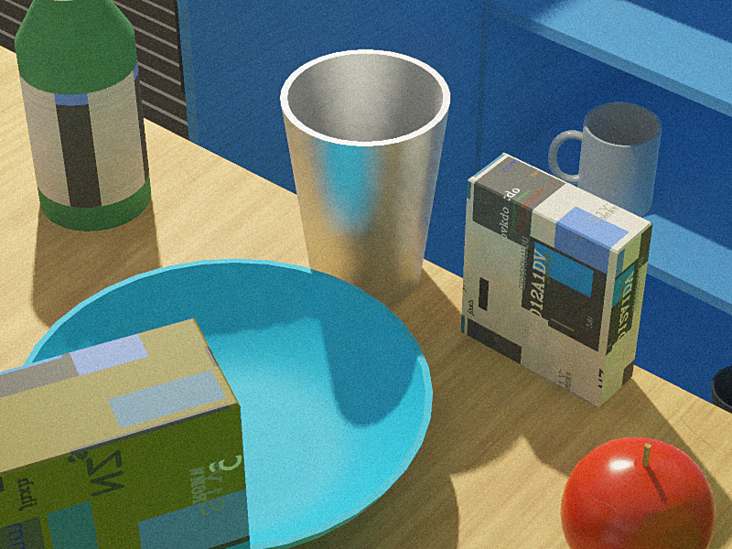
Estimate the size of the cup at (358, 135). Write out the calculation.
Physical span ≈ 10.5 cm
Edge pixels: (335, 277), (373, 50)
Span in the image = √((373 − 335)² + (277 − 50)²) = 230 px
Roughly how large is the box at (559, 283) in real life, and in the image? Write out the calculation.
Physical span ≈ 8.3 cm
Edge pixels: (465, 239), (639, 321)
Span in the image = √((639 − 465)² + (321 − 239)²) = 192 px
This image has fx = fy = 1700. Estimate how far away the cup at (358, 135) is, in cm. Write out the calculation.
Depth = focal length × physical span ÷ span in the image = 1700 × 10.5 ÷ 230 = 77.6 cm
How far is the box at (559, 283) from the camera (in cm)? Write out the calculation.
Depth = focal length × physical span ÷ span in the image = 1700 × 8.3 ÷ 192 = 73.5 cm
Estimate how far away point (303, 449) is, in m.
0.725
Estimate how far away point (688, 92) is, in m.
1.731
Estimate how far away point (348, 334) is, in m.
0.754
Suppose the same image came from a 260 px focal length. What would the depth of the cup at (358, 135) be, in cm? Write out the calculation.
Depth = focal length × physical span ÷ span in the image = 260 × 10.5 ÷ 230 = 11.9 cm
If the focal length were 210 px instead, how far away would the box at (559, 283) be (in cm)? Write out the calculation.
Depth = focal length × physical span ÷ span in the image = 210 × 8.3 ÷ 192 = 9.1 cm
